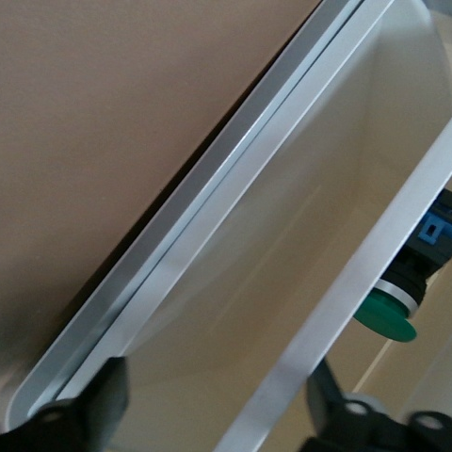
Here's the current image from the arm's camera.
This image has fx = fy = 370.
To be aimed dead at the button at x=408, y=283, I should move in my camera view up.
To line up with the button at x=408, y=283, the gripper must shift right.
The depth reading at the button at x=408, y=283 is 19.9 cm.
